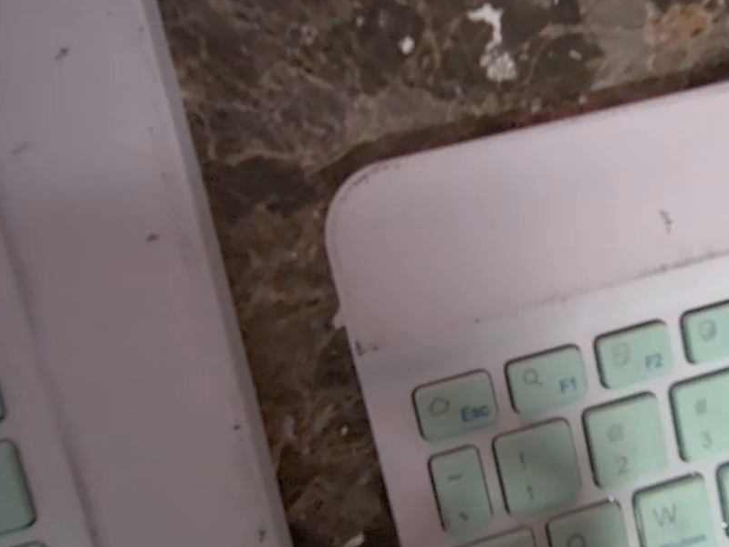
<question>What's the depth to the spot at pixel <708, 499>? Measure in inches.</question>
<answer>about 4.3 inches</answer>
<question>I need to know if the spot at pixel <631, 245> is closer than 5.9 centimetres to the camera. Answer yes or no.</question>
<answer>no</answer>
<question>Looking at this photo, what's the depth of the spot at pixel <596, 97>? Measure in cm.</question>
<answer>about 10.6 centimetres</answer>
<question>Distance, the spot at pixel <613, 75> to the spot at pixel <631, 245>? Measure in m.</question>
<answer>about 0.029 metres</answer>
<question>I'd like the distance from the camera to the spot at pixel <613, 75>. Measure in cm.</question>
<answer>about 10.6 centimetres</answer>
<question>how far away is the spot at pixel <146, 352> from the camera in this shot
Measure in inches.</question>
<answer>about 4.4 inches</answer>
